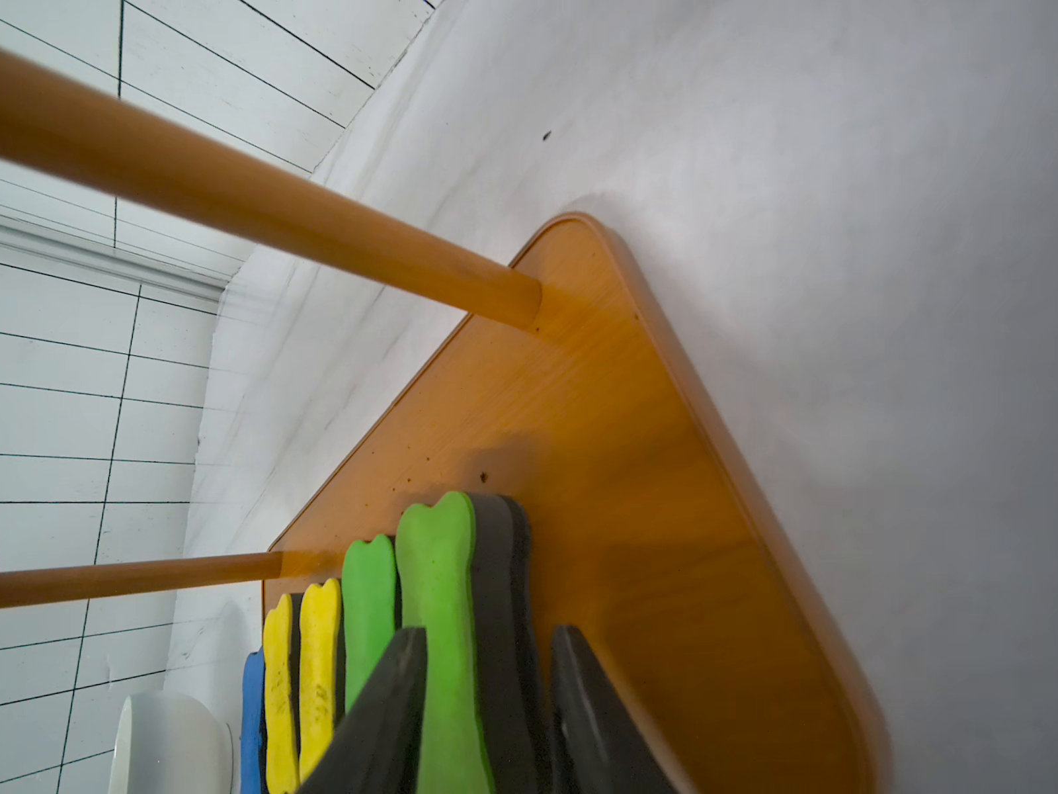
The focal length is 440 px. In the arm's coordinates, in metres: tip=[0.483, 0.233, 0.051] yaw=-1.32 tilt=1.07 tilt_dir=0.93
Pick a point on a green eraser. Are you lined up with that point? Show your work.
Green eraser: pixel (368, 580)
Where the gripper would land if lowered vertically: (517, 645)
Offset right in the image ≈ -0.071 m
Offset up in the image ≈ 0.008 m
Image right, in the arm's axes = (cos(yaw), sin(yaw)) = (cos(-1.32), sin(-1.32)) = (0.248, -0.969)
Image up, in the arm's axes = (-sin(yaw), cos(yaw)) = (0.969, 0.248)
Move = offset right · image right + offset up · image up = -0.071 · (0.248, -0.969) + 0.008 · (0.969, 0.248) = (-0.010, 0.071) m
New position = tip + move = (0.483, 0.233) + (-0.010, 0.071) = (0.473, 0.304) m
Distance to move = √((-0.010)² + 0.071²) = 0.072 m
Lined up (within 0.02 m)? 0.072 ≥ 0.02, so no
